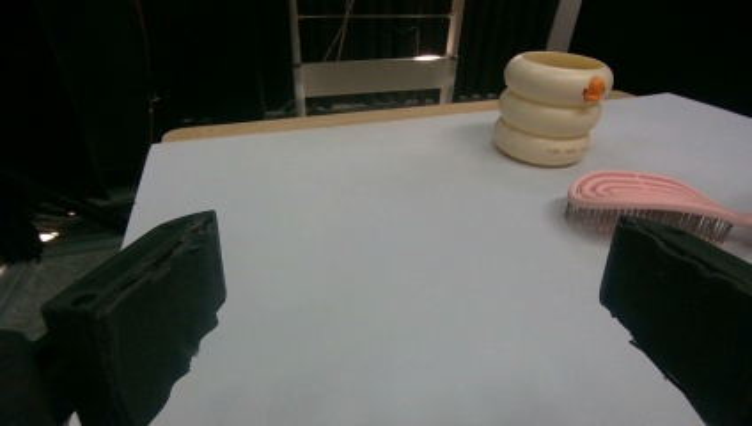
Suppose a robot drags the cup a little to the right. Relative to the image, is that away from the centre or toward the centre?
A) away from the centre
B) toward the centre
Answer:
A
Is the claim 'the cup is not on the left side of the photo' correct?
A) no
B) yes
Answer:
B
